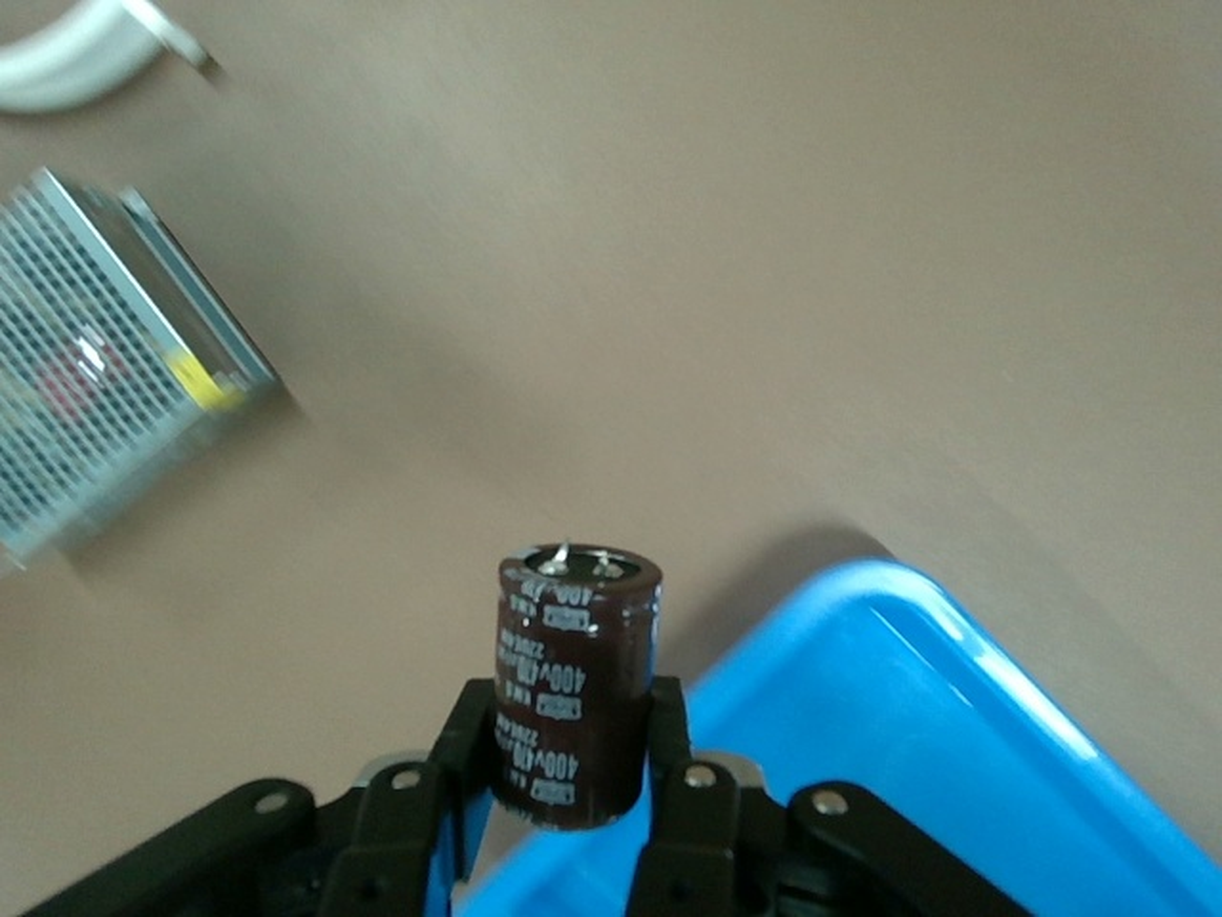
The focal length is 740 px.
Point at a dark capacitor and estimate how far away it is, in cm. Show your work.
Location: (577, 677)
Opposite edges: (567, 830), (582, 546)
Size in pixels = √((582 - 567)² + (830 - 546)²) = 284 px
Physical size ≈ 5.2 cm
Depth = focal length · physical size / size in pixels = 740 · 5.2 / 284 = 13.5 cm
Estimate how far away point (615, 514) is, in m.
0.31
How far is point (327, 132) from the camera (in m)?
0.30
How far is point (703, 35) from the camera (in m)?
0.29
